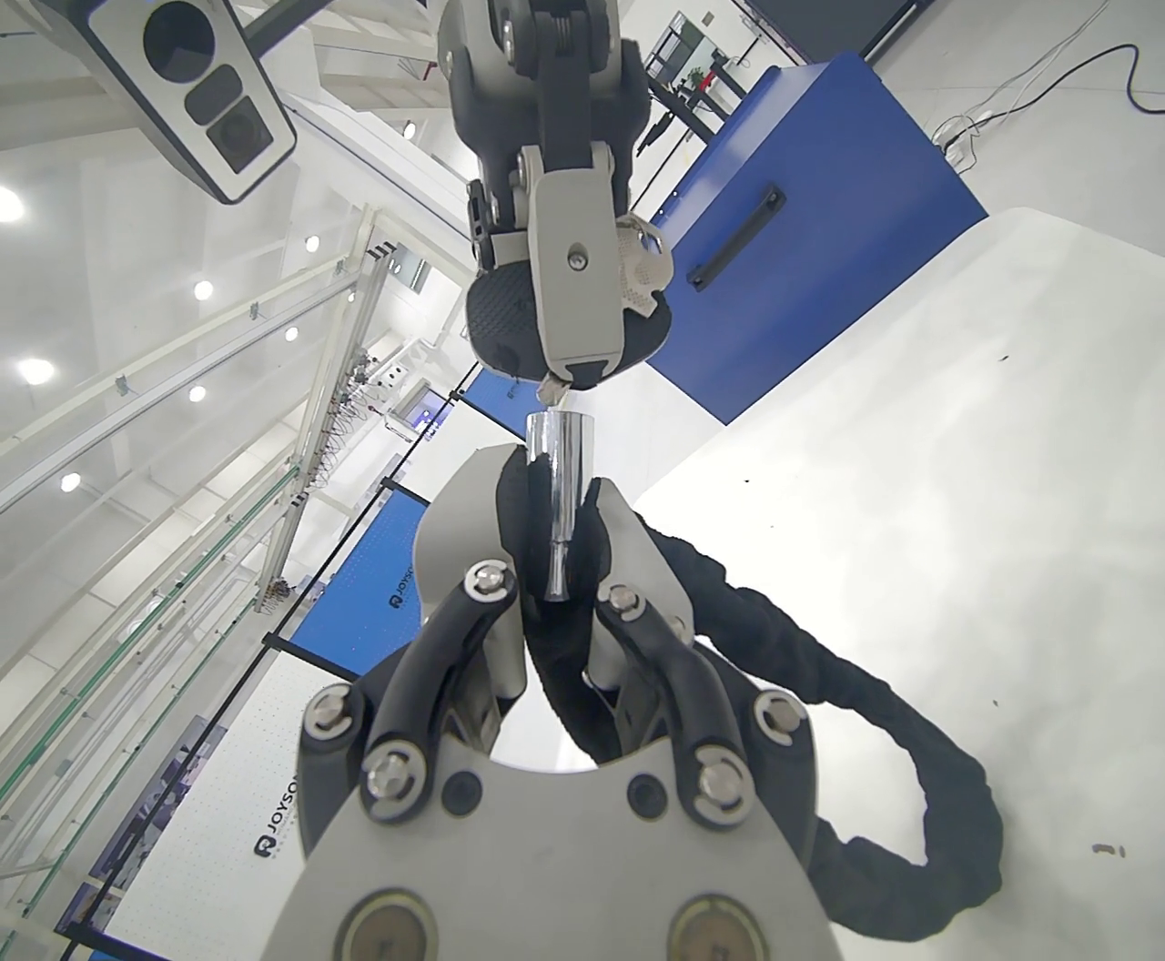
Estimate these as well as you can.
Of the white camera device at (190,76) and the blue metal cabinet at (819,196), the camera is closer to the white camera device.
